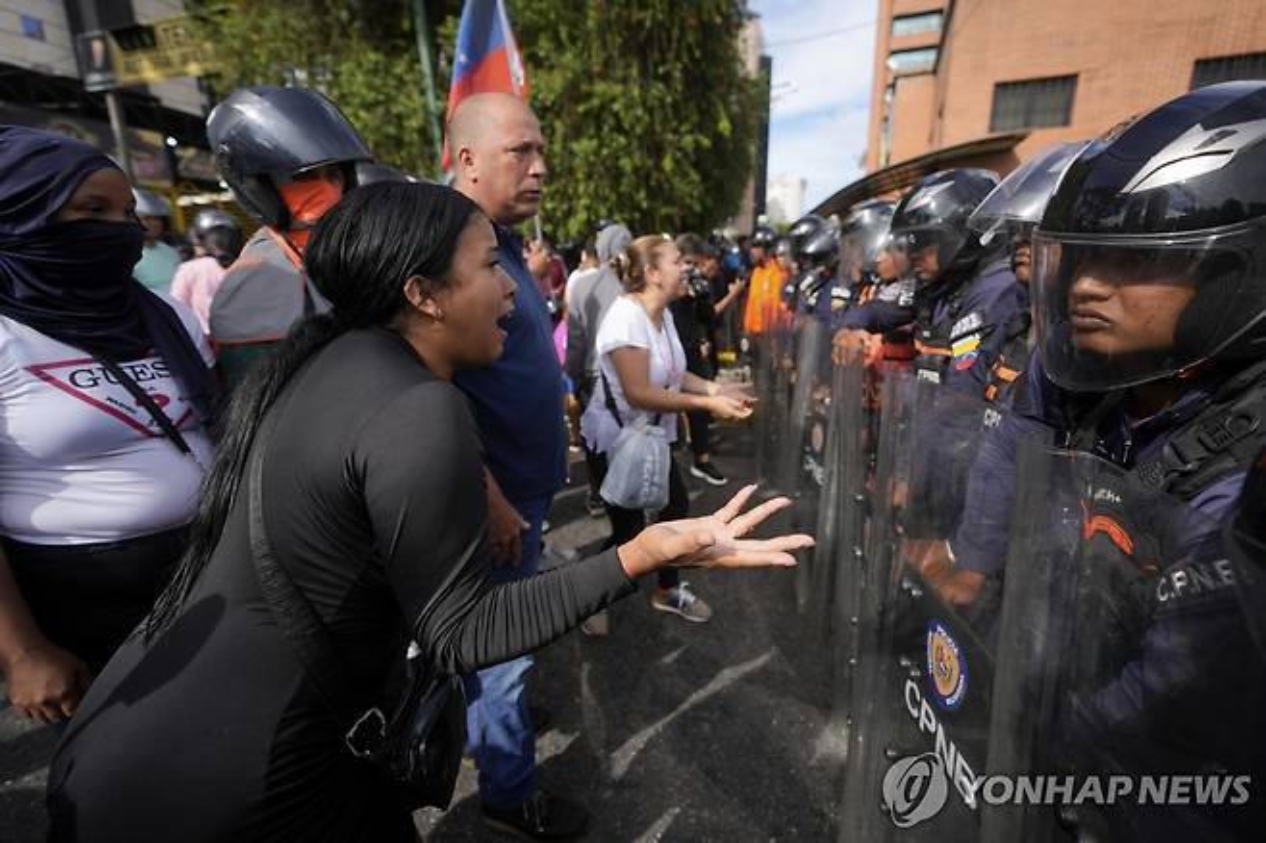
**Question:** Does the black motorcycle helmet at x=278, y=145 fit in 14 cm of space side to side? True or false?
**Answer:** false

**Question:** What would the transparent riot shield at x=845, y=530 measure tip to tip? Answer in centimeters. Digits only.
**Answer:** 83.3

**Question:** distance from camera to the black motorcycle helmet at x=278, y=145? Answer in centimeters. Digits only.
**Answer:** 133.1

